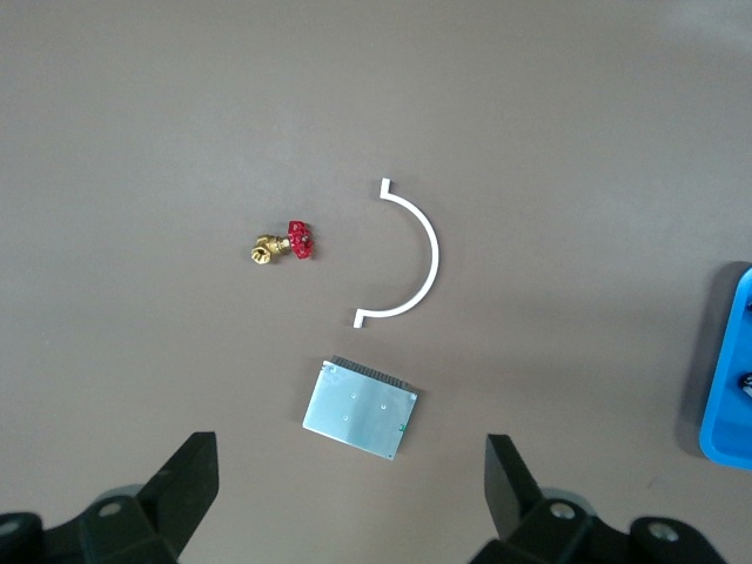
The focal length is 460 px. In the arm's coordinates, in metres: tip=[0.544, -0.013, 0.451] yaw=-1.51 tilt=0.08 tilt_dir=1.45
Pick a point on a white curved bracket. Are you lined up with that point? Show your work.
White curved bracket: pixel (361, 314)
Spot straight below the gripper: (398, 310)
Gap right in the image: about -0.048 m
Gap up in the image: about -0.005 m
Image right, in the arm's axes = (cos(yaw), sin(yaw)) = (cos(-1.51), sin(-1.51)) = (0.061, -0.998)
Image up, in the arm's axes = (-sin(yaw), cos(yaw)) = (0.998, 0.061)
Move = gap right * image right + gap up * image up = -0.048 * (0.061, -0.998) + (-0.005) * (0.998, 0.061) = (-0.008, 0.048) m
New position = tip + move = (0.544, -0.013) + (-0.008, 0.048) = (0.536, 0.035) m
Length of the move = sqrt((-0.008)^2 + 0.048^2) = 0.049 m
Lined up (within 0.02 m)? 0.049 >= 0.02, so no
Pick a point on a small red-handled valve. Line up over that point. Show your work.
Small red-handled valve: pixel (299, 241)
Spot straight below the gripper: (398, 310)
Gap right in the image: about -0.123 m
Gap up in the image: about 0.092 m
Image right, in the arm's axes = (cos(yaw), sin(yaw)) = (cos(-1.51), sin(-1.51)) = (0.061, -0.998)
Image up, in the arm's axes = (-sin(yaw), cos(yaw)) = (0.998, 0.061)
Move = gap right * image right + gap up * image up = -0.123 * (0.061, -0.998) + 0.092 * (0.998, 0.061) = (0.084, 0.128) m
New position = tip + move = (0.544, -0.013) + (0.084, 0.128) = (0.628, 0.115) m
Length of the move = sqrt(0.084^2 + 0.128^2) = 0.153 m
Already lined up (within 0.02 m)? 0.153 >= 0.02, so no
